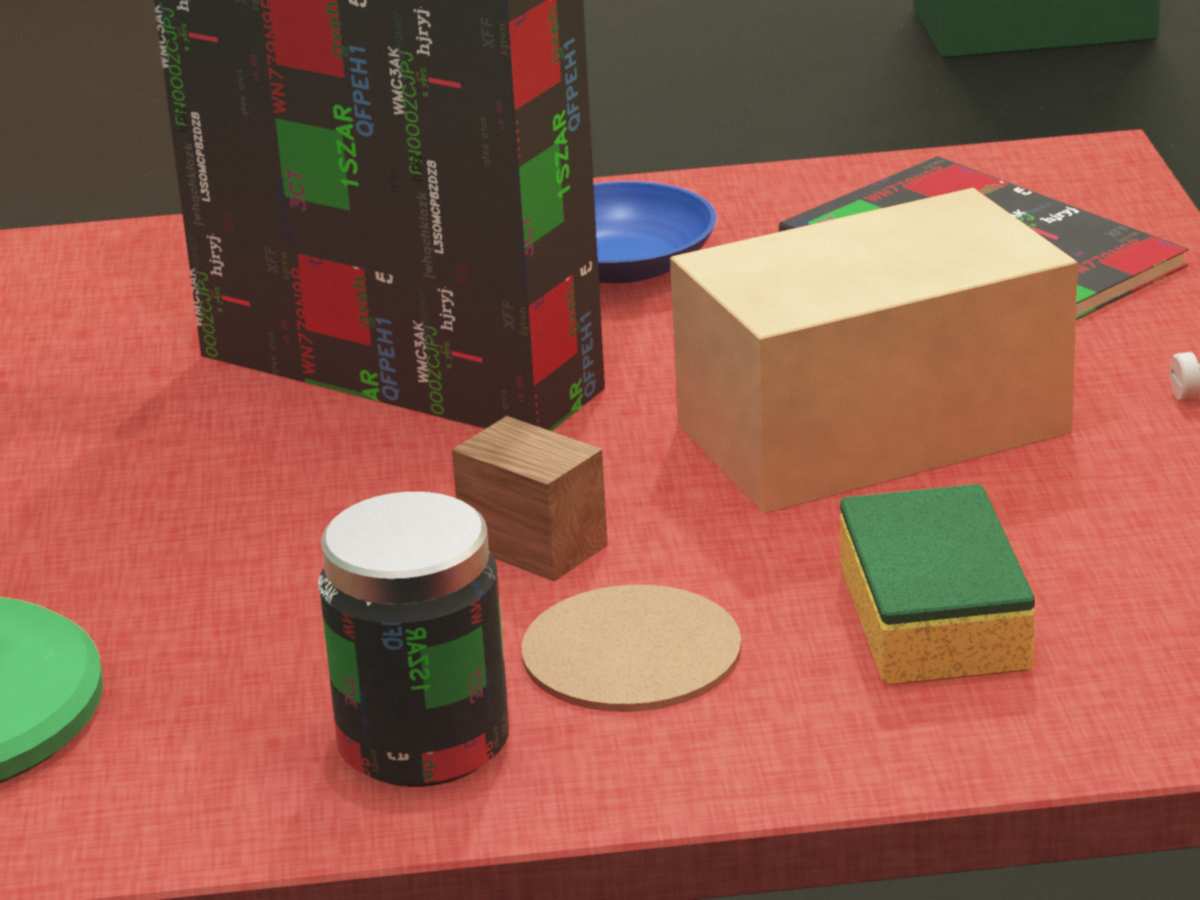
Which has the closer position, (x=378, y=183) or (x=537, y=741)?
(x=537, y=741)

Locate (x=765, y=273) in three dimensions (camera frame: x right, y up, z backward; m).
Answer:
(0.075, 0.080, -1.327)

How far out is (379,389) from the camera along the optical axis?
1.424 meters

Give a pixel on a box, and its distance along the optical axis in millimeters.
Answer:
[873, 347], 1297 millimeters

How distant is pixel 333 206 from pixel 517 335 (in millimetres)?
111

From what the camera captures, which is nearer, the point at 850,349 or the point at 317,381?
the point at 850,349

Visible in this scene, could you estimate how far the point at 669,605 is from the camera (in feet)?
4.076

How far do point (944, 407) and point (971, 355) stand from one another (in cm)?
2.7

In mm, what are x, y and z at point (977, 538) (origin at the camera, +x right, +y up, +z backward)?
(158, -37, -1217)

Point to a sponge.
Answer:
(936,584)

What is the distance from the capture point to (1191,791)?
3.663 ft

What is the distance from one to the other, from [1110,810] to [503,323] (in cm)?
39.6

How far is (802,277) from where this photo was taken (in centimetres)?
132.1

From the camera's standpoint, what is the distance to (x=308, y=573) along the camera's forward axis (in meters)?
1.289

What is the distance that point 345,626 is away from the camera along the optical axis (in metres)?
1.109

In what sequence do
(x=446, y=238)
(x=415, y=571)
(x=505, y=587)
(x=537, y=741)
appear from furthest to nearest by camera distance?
1. (x=446, y=238)
2. (x=505, y=587)
3. (x=537, y=741)
4. (x=415, y=571)

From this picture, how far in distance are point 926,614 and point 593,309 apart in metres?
0.298

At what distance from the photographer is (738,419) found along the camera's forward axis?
1.316 meters

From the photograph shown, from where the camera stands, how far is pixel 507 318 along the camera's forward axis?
135.9 centimetres
